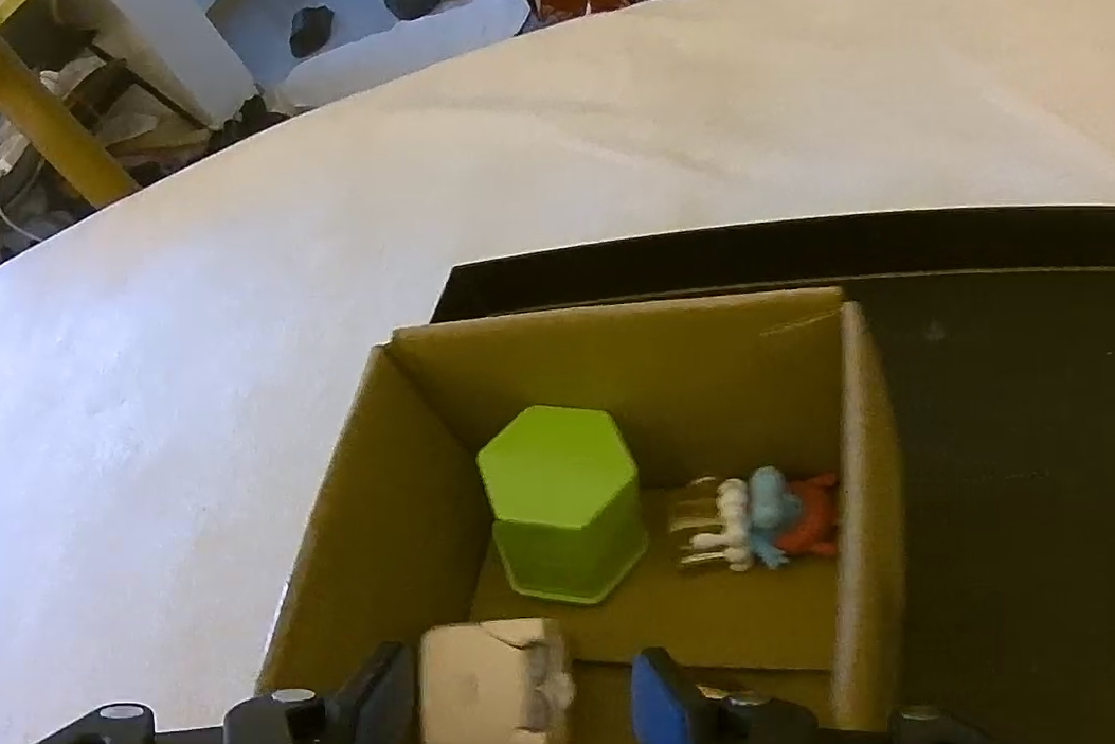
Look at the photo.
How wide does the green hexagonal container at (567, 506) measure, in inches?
1.9
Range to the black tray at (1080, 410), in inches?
9.7
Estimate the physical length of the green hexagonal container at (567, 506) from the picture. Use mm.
71
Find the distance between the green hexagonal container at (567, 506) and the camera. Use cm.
24.9
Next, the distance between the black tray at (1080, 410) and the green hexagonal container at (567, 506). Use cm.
20.3
